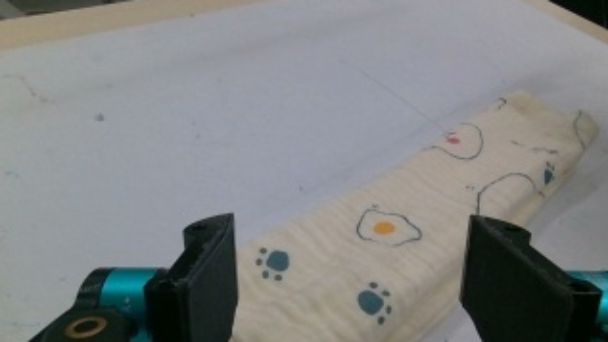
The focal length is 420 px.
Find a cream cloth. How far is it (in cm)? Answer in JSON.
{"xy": [348, 275], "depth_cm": 17.3}
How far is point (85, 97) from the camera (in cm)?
25.9
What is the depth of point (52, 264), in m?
0.183
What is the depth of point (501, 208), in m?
0.217
